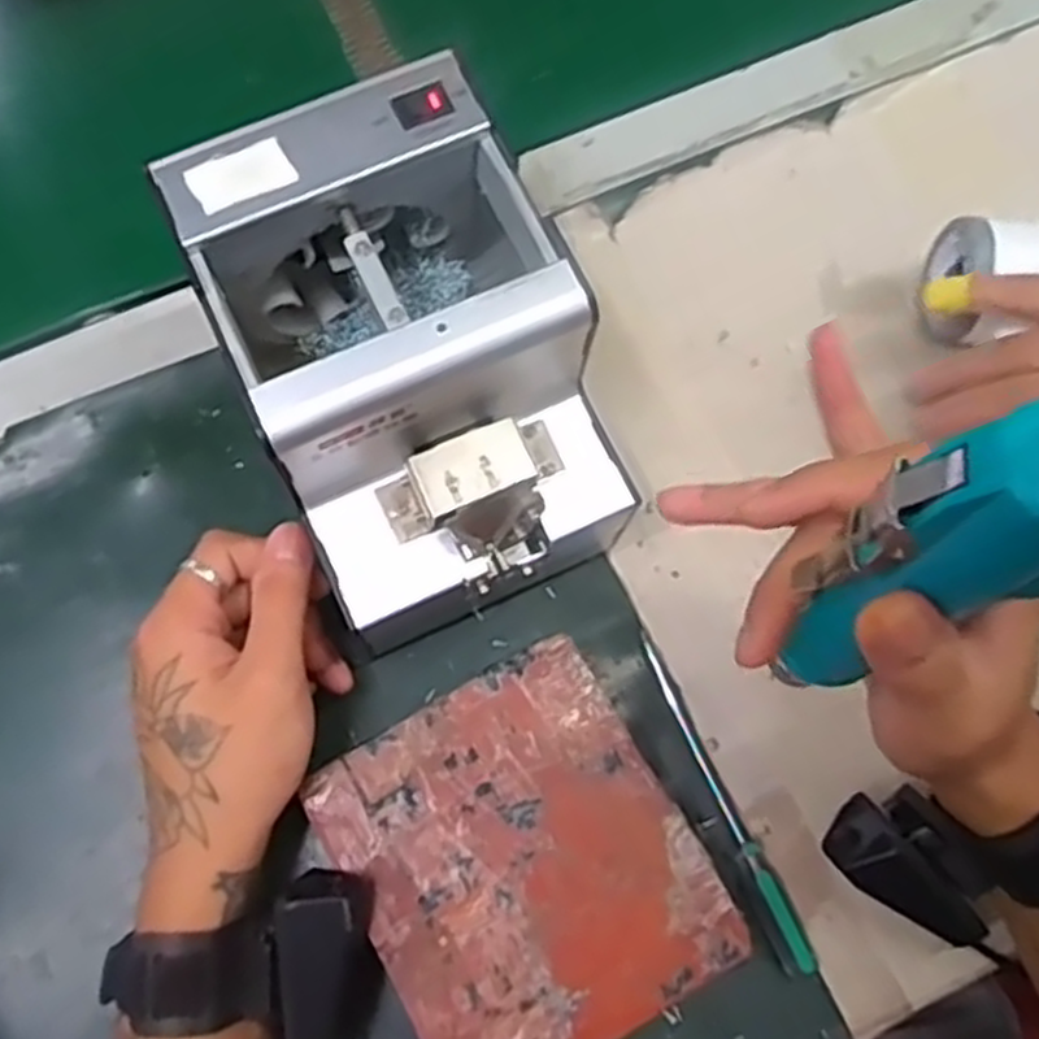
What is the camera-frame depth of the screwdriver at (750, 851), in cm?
42.4
